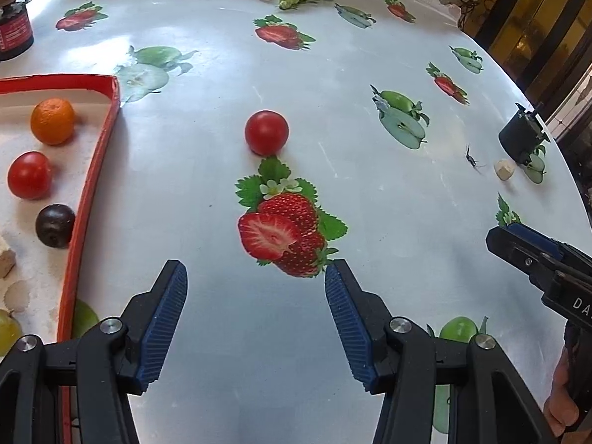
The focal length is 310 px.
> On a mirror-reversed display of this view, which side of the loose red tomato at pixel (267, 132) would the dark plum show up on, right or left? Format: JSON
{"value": "right"}
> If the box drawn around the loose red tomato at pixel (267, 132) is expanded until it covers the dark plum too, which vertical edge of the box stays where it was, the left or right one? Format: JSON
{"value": "right"}
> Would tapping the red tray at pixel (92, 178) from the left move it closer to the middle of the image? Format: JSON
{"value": "yes"}
